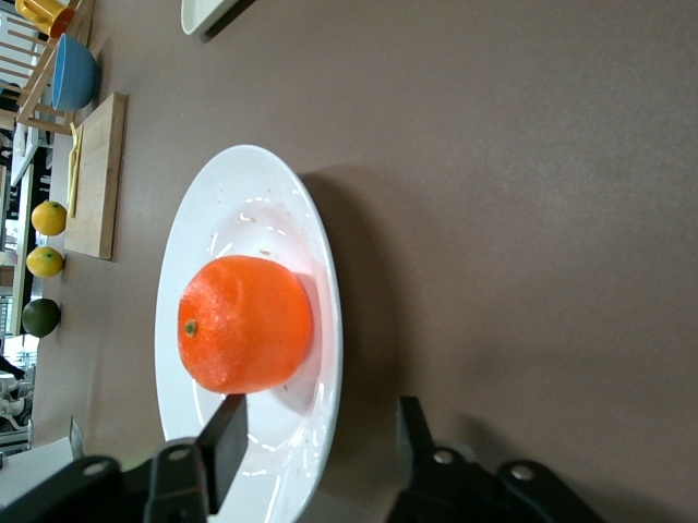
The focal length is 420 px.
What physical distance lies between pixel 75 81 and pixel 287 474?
0.80 meters

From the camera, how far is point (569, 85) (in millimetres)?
145

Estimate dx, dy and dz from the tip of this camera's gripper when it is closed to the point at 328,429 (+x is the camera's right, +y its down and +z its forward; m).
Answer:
(0.002, 0.006, 0.003)

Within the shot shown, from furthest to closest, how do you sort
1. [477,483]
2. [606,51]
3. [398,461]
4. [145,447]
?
[145,447] → [398,461] → [606,51] → [477,483]

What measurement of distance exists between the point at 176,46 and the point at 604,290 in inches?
19.30

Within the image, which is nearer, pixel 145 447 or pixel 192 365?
pixel 192 365

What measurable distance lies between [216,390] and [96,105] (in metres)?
0.78

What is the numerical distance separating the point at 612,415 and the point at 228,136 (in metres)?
0.32

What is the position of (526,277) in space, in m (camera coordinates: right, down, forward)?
(0.063, 0.005, 0.151)

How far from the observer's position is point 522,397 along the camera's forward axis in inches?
5.86

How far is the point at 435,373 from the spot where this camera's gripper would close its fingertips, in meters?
0.05

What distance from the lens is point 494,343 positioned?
0.16m

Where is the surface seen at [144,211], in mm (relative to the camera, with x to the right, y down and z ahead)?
(-246, -61, 499)

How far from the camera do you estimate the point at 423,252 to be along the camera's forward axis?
18.7cm

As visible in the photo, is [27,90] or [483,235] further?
[27,90]

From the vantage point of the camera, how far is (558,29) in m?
0.15

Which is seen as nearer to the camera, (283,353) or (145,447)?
(283,353)

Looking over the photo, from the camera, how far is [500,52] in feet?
0.54

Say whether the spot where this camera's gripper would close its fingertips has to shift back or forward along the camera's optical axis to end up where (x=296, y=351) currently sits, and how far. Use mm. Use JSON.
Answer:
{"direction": "forward", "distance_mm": 51}

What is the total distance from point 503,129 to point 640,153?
0.05m

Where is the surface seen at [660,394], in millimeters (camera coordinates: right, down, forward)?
(88, 38, 119)

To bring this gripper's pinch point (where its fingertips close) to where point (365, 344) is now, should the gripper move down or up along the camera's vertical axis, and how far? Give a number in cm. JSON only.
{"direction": "up", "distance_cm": 1.9}

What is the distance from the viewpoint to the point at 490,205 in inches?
6.45

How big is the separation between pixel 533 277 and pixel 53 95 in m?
0.93

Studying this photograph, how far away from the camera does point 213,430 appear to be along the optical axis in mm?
129

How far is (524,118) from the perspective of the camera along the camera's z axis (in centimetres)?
15.6

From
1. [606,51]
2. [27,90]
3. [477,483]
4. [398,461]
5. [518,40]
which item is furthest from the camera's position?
[27,90]
